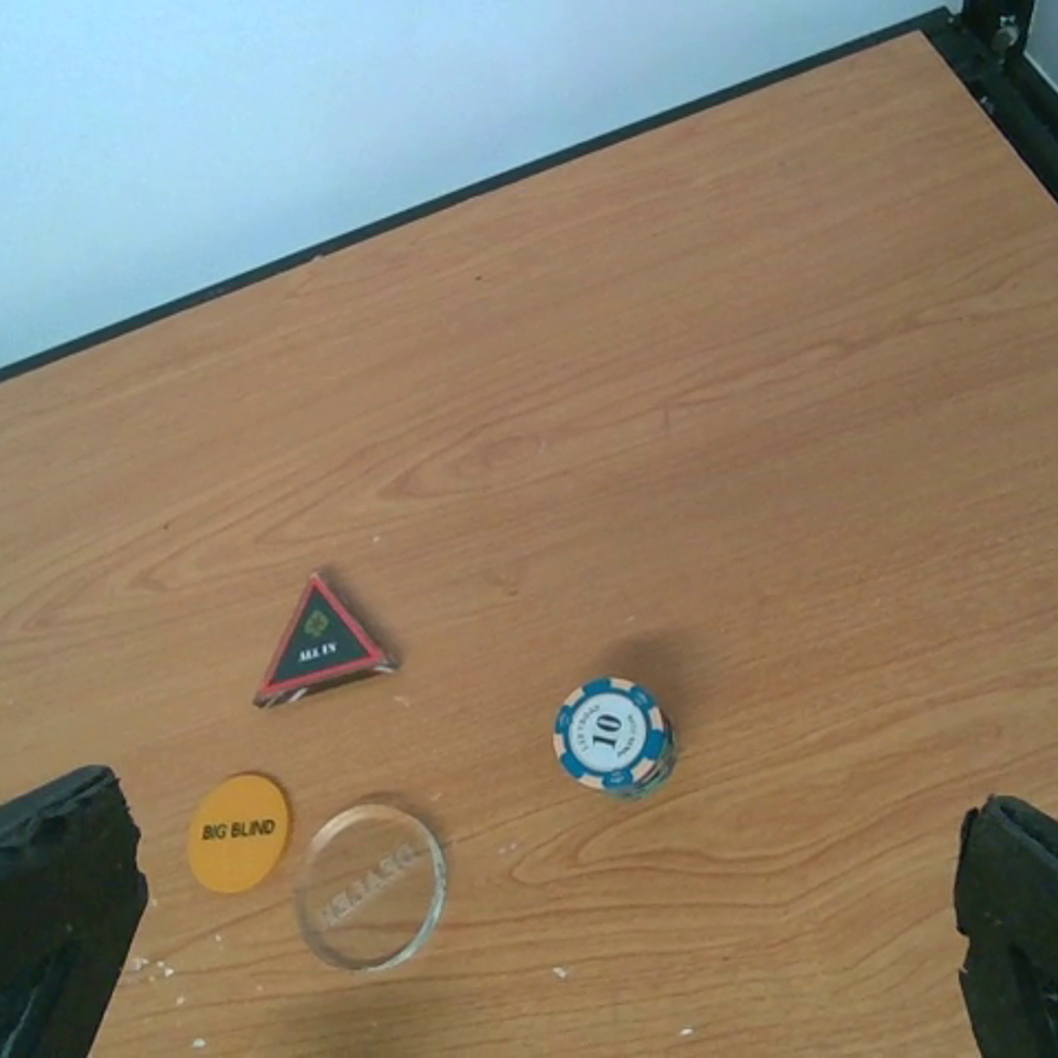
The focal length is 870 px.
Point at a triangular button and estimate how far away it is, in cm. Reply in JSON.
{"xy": [327, 644], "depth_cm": 39.2}
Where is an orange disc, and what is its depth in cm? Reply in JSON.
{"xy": [239, 836], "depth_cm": 36.8}
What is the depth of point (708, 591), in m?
0.364
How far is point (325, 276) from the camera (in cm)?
52.8
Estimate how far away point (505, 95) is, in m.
0.509
